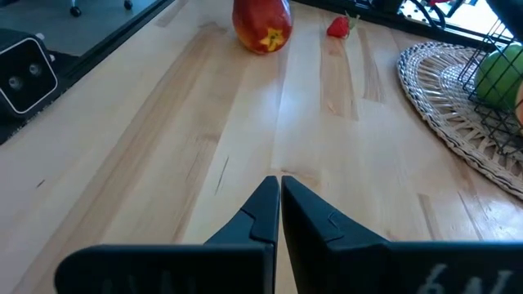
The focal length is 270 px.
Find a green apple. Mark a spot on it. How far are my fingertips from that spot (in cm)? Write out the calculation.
Where the fingertips would meet: pixel (282, 194), depth ≈ 10.9 cm
Green apple: pixel (494, 64), depth ≈ 31.9 cm
Forward = object depth − fingertip depth = 31.9 − 10.9 = 21.0 cm
Right of the fingertips ≈ 27.7 cm
Down from the fingertips ≈ -12.1 cm
Total distance = √(forward² + right² + down²) = √(21.0² + 27.7² + (-12.1)²) = 36.8 cm
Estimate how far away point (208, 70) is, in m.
0.292
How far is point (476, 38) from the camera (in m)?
0.517
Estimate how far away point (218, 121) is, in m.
0.240
